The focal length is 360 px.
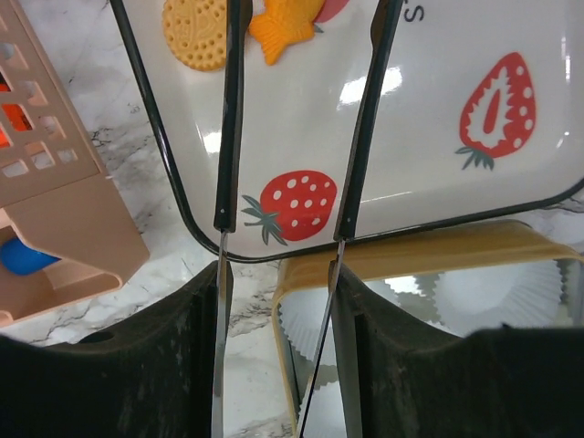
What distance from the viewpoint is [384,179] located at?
233 mm

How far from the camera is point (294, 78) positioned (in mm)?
215

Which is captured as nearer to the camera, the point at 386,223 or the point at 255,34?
the point at 255,34

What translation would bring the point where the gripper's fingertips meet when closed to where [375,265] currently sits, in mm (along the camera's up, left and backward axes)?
(-6, -53, -59)

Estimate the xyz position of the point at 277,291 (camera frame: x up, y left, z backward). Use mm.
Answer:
(-41, 10, -209)

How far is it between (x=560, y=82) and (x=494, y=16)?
0.057 meters

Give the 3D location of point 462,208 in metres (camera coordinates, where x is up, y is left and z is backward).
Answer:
(0.008, -0.107, -0.227)

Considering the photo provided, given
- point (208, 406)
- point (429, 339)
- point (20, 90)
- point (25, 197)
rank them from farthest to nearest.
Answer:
1. point (20, 90)
2. point (25, 197)
3. point (208, 406)
4. point (429, 339)

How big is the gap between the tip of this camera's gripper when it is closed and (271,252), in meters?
0.089

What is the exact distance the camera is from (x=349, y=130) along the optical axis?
22.4 centimetres

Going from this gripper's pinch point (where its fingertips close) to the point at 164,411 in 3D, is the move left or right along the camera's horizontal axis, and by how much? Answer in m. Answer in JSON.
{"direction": "left", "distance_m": 0.020}

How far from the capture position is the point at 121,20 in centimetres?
19.5

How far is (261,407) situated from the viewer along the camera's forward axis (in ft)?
0.994

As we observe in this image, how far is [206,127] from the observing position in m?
0.225

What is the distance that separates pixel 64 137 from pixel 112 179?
0.039 meters

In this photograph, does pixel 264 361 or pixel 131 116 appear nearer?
pixel 131 116

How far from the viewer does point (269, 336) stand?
28.1 cm

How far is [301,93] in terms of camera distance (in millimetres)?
218

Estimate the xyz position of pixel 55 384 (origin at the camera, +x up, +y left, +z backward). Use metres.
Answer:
(-0.021, 0.031, -0.045)

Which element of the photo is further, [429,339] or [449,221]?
[449,221]

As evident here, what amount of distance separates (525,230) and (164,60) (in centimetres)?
24.7

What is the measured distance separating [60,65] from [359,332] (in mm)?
245

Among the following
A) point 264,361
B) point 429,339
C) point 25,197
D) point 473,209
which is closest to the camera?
point 429,339

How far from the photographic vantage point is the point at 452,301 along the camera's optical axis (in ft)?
0.847

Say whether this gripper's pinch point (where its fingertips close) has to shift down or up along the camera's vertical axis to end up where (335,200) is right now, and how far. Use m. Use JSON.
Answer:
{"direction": "up", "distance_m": 0.034}

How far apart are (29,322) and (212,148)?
209 mm

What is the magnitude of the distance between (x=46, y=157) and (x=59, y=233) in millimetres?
48
